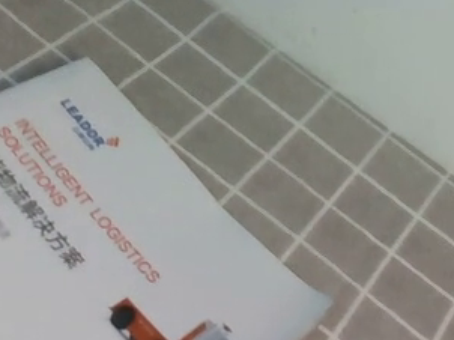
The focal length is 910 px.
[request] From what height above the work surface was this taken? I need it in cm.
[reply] 39.3 cm
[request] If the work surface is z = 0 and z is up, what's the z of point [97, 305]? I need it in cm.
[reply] 0.0 cm
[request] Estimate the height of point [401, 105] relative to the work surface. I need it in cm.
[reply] 2.3 cm
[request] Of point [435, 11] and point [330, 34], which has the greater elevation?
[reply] Point [435, 11]
